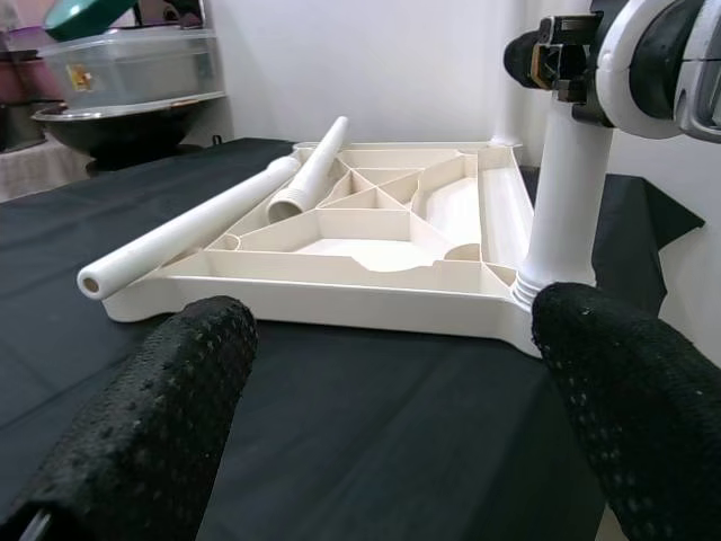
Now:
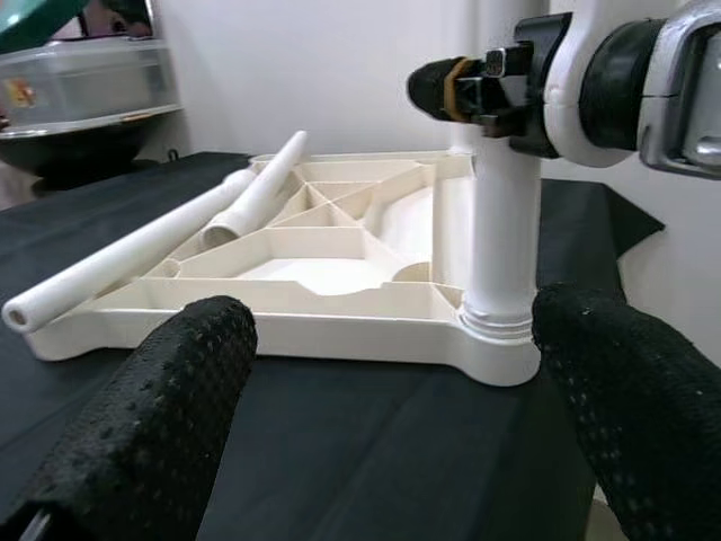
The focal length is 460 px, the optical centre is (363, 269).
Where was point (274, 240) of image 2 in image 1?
[323, 221]
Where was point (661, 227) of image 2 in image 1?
[701, 223]
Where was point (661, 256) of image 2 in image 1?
[701, 253]
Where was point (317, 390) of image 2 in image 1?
[372, 356]
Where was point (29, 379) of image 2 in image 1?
[107, 335]
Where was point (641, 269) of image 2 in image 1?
[677, 265]
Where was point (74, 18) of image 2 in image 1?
[130, 8]
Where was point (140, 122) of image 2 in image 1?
[188, 107]
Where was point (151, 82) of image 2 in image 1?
[199, 70]
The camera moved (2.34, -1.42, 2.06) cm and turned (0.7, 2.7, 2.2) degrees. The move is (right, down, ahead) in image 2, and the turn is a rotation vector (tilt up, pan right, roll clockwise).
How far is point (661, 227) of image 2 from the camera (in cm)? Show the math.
Same point in image 1: (701, 223)
Lens distortion: small
With the camera's turn undone = (701, 223) rotated by (-0.7, -2.7, -2.2) degrees = (667, 218)
Parallax in y = 218 - 227 = -9 px, too small to triangulate
Depth ≈ 60.7 cm
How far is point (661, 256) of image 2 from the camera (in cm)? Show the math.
Same point in image 1: (701, 253)
Lens distortion: small
With the camera's turn undone = (701, 253) rotated by (-0.7, -2.7, -2.2) degrees = (668, 247)
Parallax in y = 247 - 256 = -9 px, too small to triangulate
Depth ≈ 62.5 cm
